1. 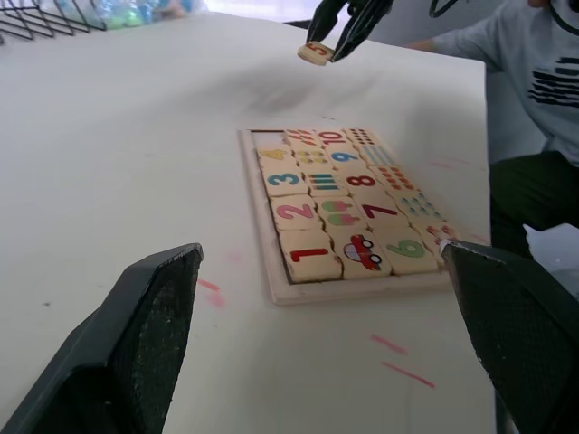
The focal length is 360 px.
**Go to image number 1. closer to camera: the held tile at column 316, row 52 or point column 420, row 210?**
point column 420, row 210

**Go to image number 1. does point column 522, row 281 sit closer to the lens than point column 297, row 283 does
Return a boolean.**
true

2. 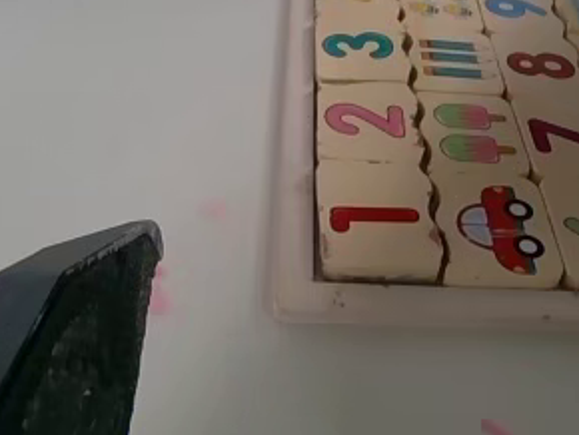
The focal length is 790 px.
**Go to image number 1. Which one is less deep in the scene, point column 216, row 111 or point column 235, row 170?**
point column 235, row 170

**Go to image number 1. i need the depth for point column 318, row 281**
178 mm

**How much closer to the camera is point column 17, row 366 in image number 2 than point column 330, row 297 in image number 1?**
107 mm

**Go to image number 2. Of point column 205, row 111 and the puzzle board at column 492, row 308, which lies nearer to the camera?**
the puzzle board at column 492, row 308

